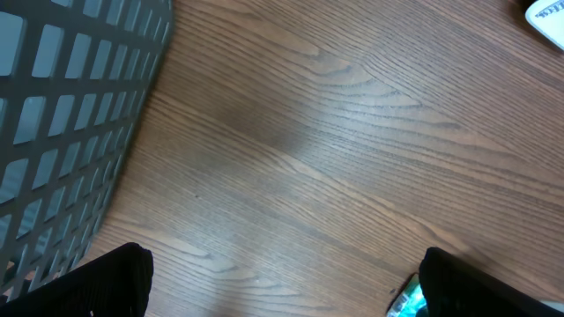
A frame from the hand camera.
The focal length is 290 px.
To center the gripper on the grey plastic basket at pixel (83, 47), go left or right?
left
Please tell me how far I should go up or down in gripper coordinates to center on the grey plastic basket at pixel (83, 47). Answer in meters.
up 0.06 meters
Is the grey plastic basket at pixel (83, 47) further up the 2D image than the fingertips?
yes
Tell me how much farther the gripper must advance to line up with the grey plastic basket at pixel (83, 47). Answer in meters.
0.10 meters
